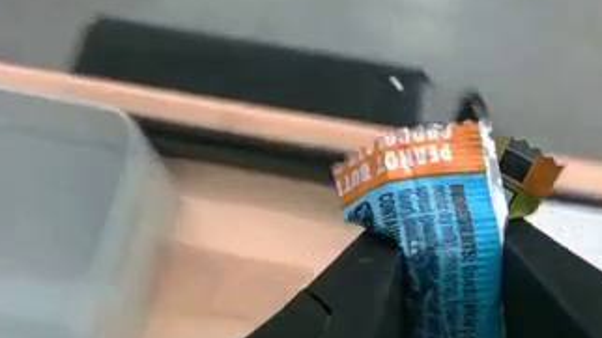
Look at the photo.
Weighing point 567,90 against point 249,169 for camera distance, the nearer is point 249,169.
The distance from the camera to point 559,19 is one hundred twenty-seven centimetres.
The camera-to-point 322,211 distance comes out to thirty-nine centimetres.
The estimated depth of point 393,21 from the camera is one hundred thirty-three centimetres.
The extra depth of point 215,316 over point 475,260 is twenty-nine centimetres.
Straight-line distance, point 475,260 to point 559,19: one hundred thirty-five centimetres.
